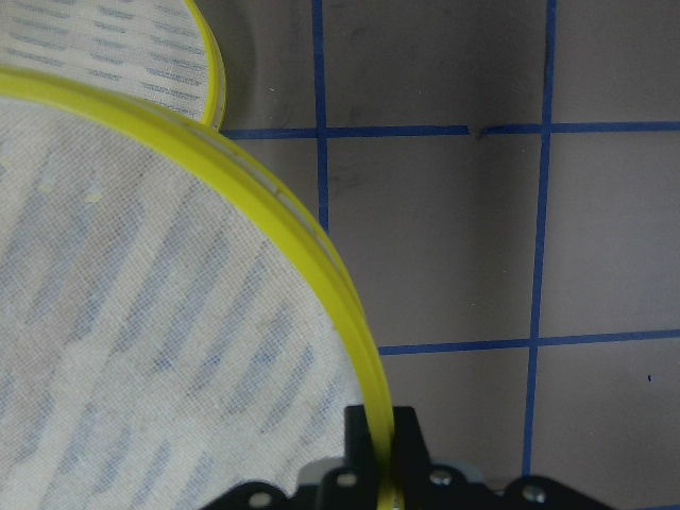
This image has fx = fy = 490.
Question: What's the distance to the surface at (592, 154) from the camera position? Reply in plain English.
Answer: 20.6 inches or so.

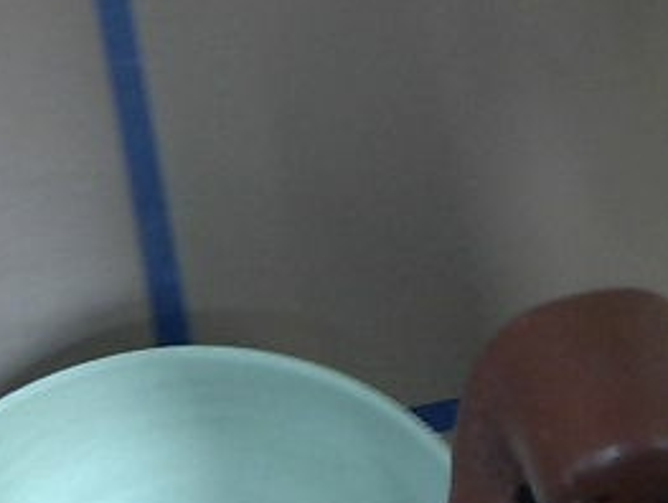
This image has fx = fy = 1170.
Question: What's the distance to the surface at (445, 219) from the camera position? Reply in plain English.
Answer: 14.0 inches or so.

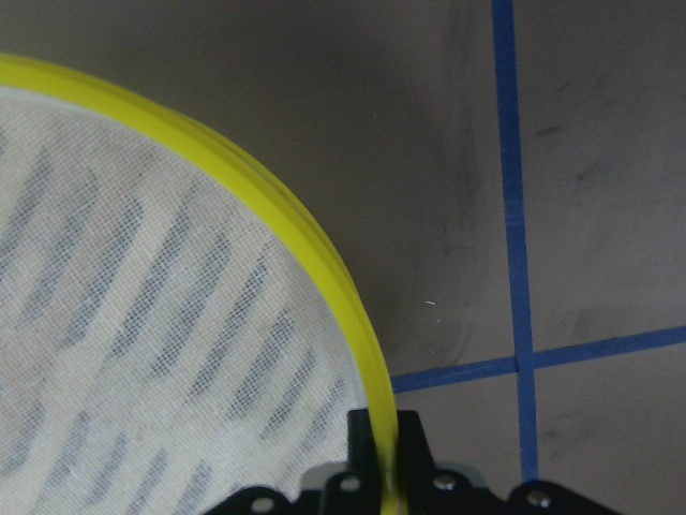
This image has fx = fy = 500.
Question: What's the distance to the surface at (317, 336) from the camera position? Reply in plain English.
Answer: 6.1 inches or so.

